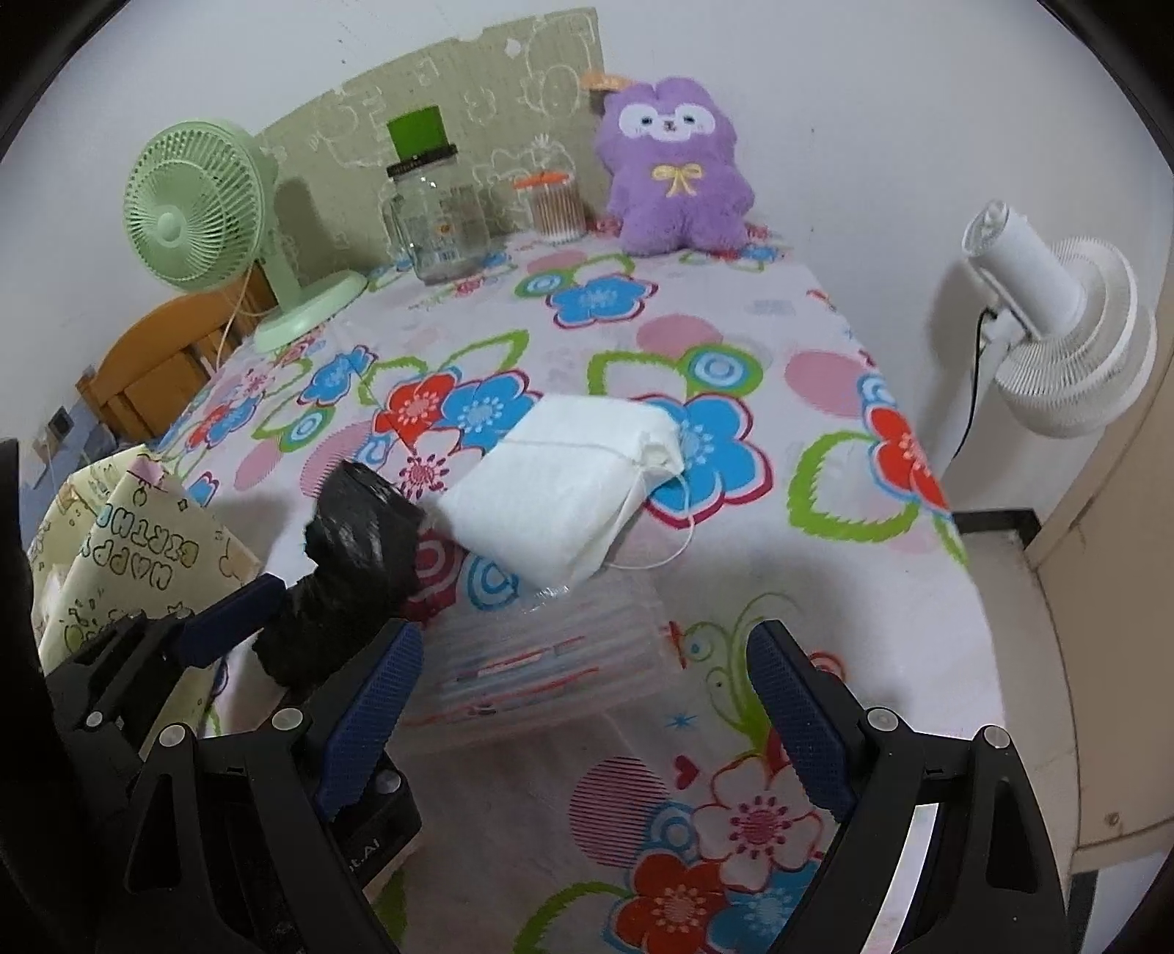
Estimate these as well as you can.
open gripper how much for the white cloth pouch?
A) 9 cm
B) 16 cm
A)
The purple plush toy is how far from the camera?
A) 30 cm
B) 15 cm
A)
